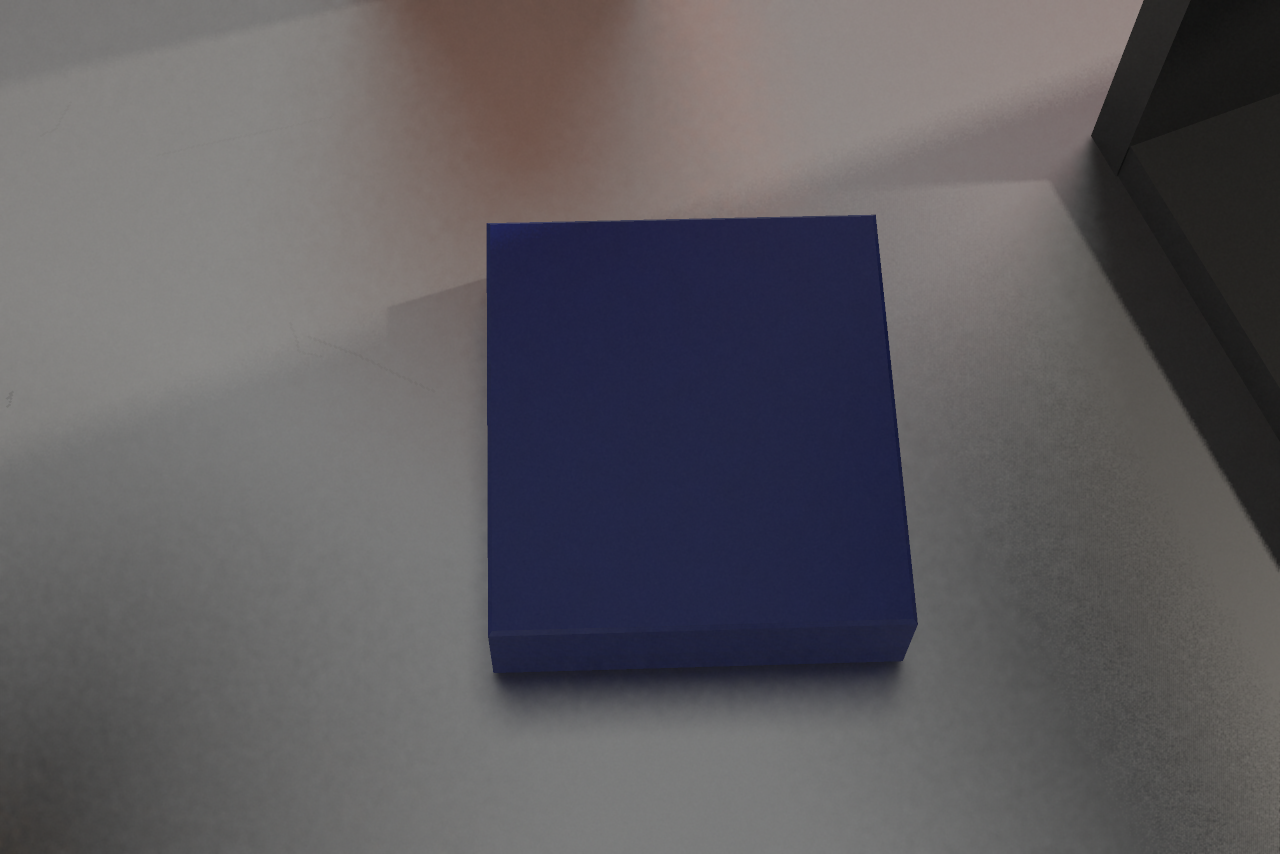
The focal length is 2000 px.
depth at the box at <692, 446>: 38 centimetres.
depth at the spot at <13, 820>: 37 centimetres.
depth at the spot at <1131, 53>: 41 centimetres.
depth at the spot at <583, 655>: 38 centimetres.
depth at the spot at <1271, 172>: 42 centimetres.
